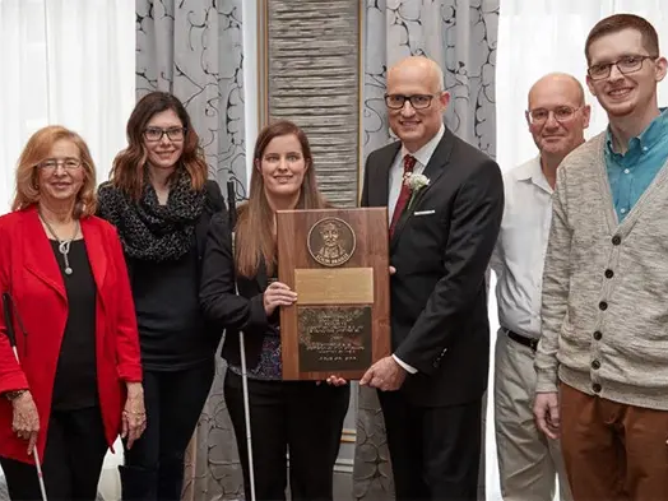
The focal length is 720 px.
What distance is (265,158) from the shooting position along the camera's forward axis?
7.20ft

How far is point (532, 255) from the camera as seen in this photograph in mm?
2239

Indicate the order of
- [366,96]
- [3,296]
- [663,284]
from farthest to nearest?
[366,96] → [3,296] → [663,284]

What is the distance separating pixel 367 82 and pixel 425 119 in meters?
0.83

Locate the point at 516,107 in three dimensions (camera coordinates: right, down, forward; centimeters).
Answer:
(75, -59, 292)

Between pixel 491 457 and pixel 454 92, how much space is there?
152 cm

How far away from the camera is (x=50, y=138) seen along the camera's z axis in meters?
2.13

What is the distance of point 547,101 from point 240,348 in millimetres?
1207

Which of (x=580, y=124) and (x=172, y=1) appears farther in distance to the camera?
(x=172, y=1)

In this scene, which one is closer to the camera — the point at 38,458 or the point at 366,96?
the point at 38,458

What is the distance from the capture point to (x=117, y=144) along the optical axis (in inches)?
132

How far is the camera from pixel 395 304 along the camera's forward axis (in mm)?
2142

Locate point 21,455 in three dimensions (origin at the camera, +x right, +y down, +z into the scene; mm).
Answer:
(-868, 570, 2044)

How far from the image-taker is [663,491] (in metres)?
1.62

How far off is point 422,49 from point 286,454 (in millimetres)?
1598

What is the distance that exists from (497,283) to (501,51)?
107cm

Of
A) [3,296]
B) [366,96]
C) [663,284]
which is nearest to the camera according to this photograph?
[663,284]

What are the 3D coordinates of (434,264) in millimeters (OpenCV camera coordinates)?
(293, 41, 2098)

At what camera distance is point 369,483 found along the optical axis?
9.82ft

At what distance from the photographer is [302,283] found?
2081 mm

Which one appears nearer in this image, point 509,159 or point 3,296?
point 3,296

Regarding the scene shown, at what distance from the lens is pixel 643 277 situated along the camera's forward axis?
1.59 metres

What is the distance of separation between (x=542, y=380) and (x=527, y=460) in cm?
58
